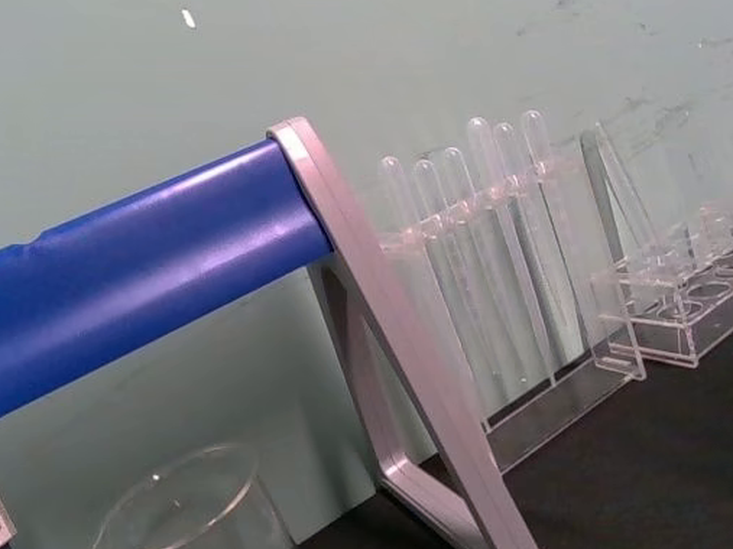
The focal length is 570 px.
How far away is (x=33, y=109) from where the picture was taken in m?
0.408

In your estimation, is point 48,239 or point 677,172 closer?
point 48,239

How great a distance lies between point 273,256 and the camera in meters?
0.307

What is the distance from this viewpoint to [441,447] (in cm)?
33.9

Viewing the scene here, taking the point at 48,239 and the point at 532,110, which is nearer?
the point at 48,239

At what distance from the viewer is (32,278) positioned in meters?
0.262

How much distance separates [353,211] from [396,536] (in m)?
0.281

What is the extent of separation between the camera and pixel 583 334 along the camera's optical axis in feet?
1.944

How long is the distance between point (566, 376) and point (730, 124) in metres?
0.406

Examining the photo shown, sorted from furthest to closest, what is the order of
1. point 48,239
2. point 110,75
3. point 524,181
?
point 524,181 > point 110,75 > point 48,239

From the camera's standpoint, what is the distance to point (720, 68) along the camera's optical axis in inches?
27.43

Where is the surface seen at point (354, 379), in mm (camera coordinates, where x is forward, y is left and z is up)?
(435, 9, -80)

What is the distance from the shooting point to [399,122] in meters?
0.530

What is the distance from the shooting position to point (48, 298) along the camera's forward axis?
26.2 cm

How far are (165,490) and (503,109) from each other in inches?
18.01

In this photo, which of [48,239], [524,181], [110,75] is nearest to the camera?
[48,239]

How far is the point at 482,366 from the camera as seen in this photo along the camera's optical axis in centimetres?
54.4

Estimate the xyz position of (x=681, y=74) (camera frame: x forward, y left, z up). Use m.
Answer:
(0.671, -0.364, 0.231)

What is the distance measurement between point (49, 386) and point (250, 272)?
0.112 meters

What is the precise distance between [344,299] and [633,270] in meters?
0.371

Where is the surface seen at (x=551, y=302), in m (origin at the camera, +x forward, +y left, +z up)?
(0.585, -0.187, -0.029)

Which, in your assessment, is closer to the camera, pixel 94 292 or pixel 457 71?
pixel 94 292

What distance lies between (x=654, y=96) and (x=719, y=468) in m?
0.428
